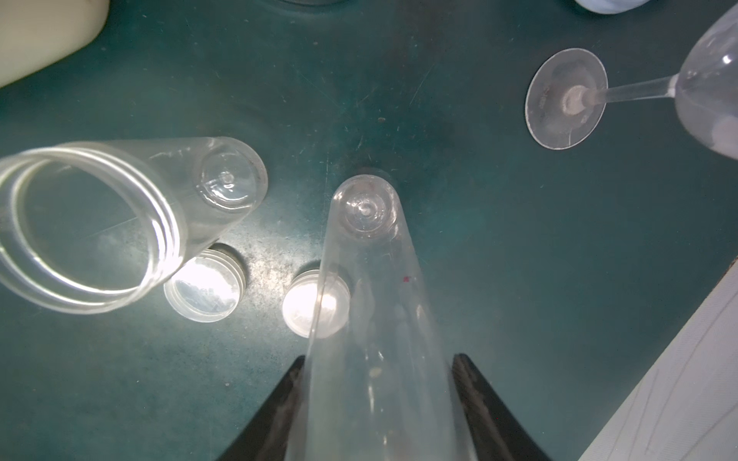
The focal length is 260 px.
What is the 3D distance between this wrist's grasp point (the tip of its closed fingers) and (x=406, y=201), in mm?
140

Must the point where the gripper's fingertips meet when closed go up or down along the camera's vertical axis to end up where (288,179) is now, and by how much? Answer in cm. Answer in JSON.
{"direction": "up", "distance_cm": 8.3}

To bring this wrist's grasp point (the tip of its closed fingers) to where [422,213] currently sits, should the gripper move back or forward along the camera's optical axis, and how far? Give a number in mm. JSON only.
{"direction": "forward", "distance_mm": 125}

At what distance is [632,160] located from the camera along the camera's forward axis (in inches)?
9.06

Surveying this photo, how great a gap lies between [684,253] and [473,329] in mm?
233

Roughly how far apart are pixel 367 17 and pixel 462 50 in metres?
0.072

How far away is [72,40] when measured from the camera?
15.4 centimetres

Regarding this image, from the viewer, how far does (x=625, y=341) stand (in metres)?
0.292

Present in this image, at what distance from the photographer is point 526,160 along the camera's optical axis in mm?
218

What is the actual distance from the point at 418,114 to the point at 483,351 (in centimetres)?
22.9

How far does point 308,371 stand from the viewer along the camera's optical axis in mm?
77

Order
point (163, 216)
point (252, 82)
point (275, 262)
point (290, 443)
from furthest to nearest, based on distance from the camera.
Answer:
1. point (275, 262)
2. point (252, 82)
3. point (163, 216)
4. point (290, 443)

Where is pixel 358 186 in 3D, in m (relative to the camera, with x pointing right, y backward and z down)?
(-0.015, -0.204, -0.028)

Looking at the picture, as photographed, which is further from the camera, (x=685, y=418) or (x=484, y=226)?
(x=685, y=418)

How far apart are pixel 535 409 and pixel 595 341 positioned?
3.98 inches

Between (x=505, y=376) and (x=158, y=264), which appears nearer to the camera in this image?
(x=158, y=264)

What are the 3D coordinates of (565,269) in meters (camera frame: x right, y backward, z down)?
(0.184, -0.255, 0.042)

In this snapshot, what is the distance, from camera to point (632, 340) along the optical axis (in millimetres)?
293

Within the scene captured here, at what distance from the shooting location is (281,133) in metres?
0.190

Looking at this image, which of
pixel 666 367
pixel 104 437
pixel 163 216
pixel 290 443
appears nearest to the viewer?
pixel 290 443

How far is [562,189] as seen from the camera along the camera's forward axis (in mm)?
230

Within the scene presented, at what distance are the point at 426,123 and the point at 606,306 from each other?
0.876ft

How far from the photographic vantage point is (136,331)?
0.721ft

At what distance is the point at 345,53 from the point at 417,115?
0.065 m

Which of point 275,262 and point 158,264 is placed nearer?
point 158,264

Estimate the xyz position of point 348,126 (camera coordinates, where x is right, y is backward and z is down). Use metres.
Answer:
(-0.022, -0.194, -0.069)

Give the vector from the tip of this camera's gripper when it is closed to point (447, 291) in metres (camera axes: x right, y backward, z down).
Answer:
(0.065, -0.150, 0.008)
